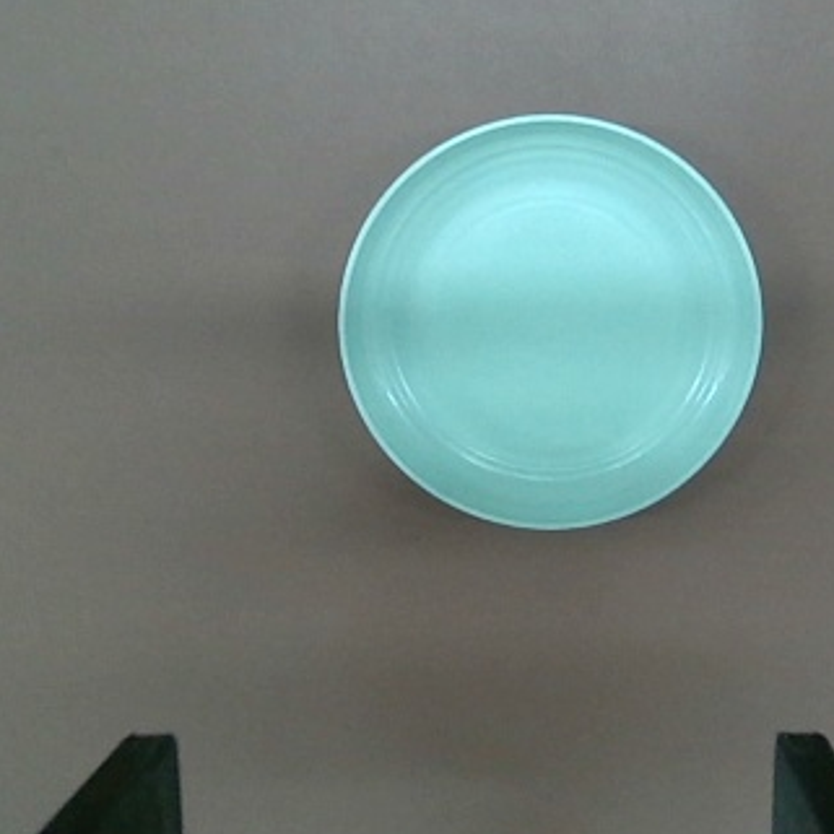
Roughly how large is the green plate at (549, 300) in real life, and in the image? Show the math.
Real size ≈ 19.5 cm
Edges: (404, 175), (697, 469)
Size in pixels = sqrt((697 - 404)^2 + (469 - 175)^2) = 415 px
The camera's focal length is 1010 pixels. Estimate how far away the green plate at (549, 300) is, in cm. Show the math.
Distance from the camera = focal length * real size / size in pixels = 1010 * 19.5 / 415 = 47.5 cm
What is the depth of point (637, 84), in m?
0.47
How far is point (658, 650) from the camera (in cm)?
54.0
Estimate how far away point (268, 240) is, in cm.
48.4
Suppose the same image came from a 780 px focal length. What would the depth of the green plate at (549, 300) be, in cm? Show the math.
Distance from the camera = focal length * real size / size in pixels = 780 * 19.5 / 415 = 36.7 cm
